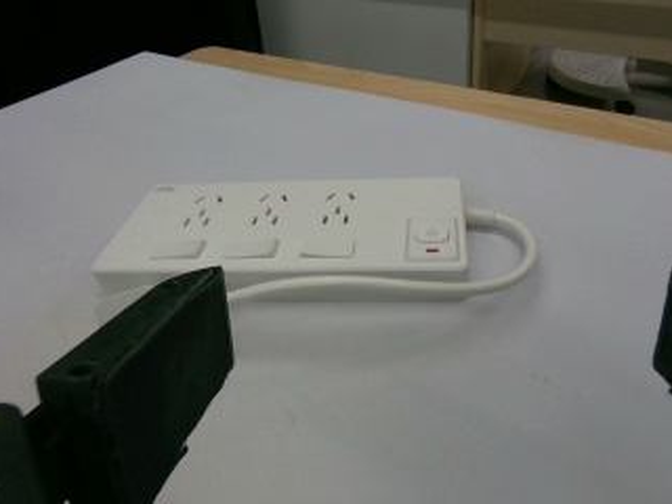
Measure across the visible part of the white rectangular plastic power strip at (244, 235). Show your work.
True span: about 21.1 cm
Endpoints: (113, 240), (465, 228)
Span in pixels = sqrt((465 - 113)^2 + (240 - 228)^2) = 352 px
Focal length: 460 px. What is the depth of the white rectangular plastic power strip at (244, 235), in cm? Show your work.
Distance = focal length * true span / span in pixels = 460 * 21.1 / 352 = 27.6 cm
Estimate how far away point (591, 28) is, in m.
1.26
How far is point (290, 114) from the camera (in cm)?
43.6
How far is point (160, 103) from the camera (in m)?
0.48
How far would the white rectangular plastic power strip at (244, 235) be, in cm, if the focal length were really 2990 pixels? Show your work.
Distance = focal length * true span / span in pixels = 2990 * 21.1 / 352 = 179.2 cm
